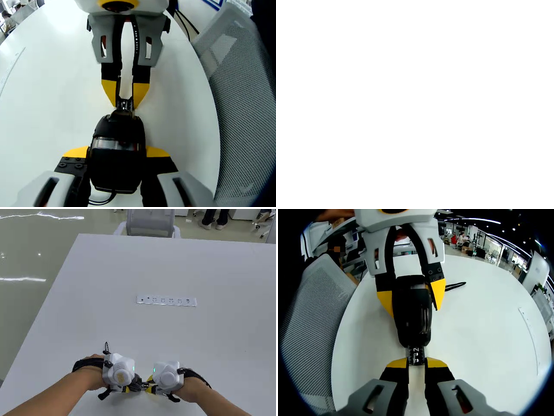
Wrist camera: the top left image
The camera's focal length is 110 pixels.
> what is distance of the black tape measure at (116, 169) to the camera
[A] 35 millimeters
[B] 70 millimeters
[B] 70 millimeters
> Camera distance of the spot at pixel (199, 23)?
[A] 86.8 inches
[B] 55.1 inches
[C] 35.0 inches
[B] 55.1 inches
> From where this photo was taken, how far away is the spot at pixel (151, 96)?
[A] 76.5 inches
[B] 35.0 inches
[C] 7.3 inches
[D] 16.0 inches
[C] 7.3 inches
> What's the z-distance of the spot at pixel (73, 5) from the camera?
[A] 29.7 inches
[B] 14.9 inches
[B] 14.9 inches
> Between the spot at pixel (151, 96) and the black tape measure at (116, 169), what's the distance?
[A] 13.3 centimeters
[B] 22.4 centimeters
[A] 13.3 centimeters
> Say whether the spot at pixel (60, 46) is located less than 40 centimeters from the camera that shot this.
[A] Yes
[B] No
[A] Yes
